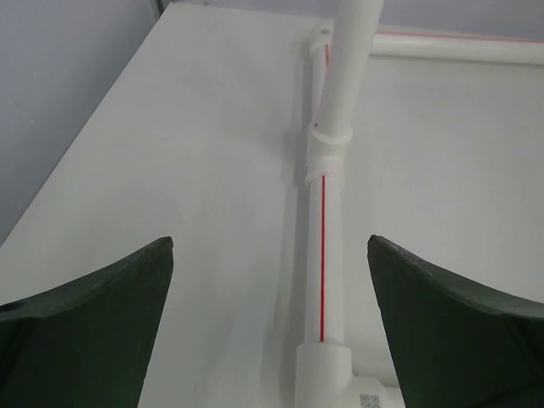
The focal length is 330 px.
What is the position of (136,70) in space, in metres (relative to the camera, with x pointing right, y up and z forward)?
(-0.159, 0.156, 0.379)

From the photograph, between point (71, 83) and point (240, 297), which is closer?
point (240, 297)

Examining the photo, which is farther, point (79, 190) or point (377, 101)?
point (377, 101)

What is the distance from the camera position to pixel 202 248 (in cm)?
25.7

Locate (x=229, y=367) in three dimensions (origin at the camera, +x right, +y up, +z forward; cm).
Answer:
(-2.9, -10.3, 21.1)

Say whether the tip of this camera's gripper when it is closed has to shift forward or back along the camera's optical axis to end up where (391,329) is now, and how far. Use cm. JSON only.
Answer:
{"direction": "back", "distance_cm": 2.8}

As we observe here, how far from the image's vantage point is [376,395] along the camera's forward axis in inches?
7.03

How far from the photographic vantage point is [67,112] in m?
0.351

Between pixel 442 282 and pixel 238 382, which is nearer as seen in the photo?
pixel 442 282

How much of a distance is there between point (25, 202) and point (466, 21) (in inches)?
22.53

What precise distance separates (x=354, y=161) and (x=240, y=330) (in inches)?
7.14

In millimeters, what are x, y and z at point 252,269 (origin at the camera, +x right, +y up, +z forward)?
(-17, -47, 249)

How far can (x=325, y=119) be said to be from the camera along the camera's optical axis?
249mm

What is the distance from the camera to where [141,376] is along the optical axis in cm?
11.5

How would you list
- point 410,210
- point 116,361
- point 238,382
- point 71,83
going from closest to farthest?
point 116,361 < point 238,382 < point 410,210 < point 71,83

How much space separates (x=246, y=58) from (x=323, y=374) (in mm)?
351

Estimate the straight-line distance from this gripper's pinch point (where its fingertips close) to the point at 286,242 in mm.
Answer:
113

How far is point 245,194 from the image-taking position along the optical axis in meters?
0.286

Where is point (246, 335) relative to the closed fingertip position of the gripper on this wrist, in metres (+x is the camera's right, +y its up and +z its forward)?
(-0.018, -0.069, 0.073)

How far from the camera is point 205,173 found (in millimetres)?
298

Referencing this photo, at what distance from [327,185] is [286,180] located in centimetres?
4.8

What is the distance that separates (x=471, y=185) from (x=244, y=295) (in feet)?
0.733

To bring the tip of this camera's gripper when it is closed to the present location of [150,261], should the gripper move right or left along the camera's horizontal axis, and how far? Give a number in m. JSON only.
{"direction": "left", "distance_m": 0.044}

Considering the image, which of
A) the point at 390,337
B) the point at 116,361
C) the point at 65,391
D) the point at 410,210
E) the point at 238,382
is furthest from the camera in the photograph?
the point at 410,210

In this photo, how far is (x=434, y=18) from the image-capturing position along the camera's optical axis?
1.472ft

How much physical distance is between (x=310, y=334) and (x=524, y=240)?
199mm

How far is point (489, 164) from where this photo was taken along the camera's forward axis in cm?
31.2
